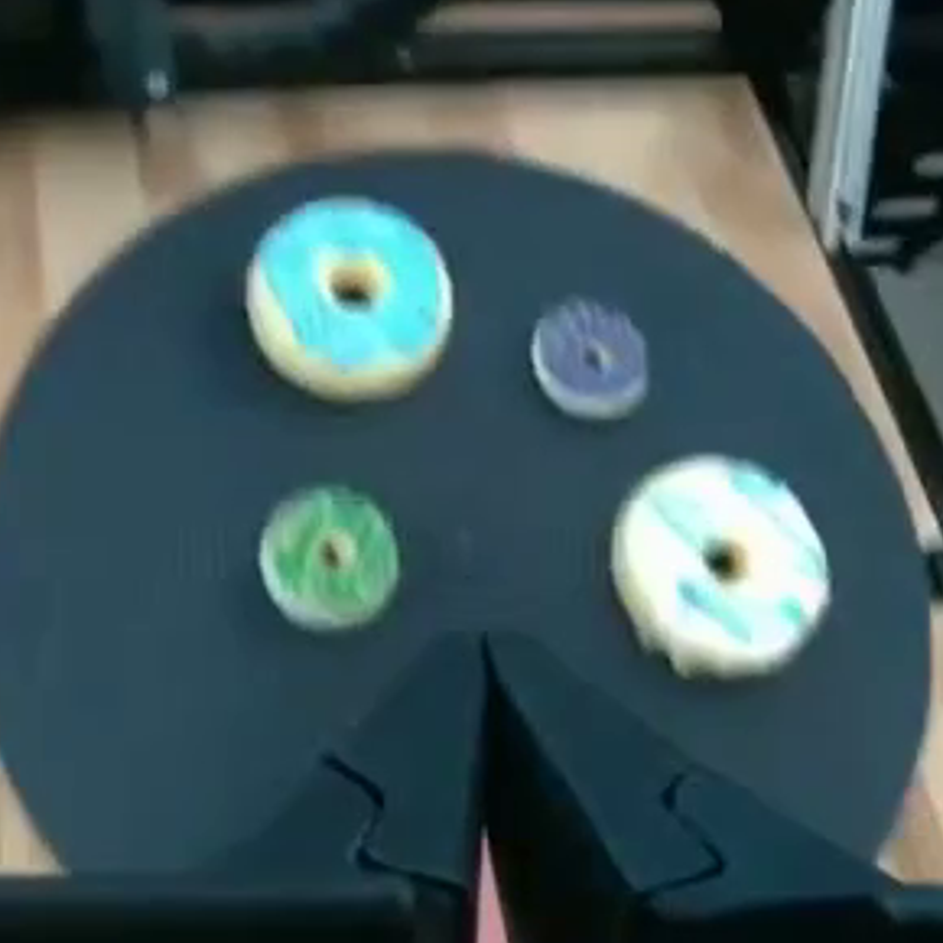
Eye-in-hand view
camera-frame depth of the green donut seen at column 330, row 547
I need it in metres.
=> Its depth is about 0.390 metres.
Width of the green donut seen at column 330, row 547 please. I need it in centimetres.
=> Roughly 5.0 centimetres.
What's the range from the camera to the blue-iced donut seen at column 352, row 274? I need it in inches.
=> 16.9 inches or so.
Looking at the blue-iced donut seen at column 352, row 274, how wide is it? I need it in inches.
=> 3.2 inches wide.
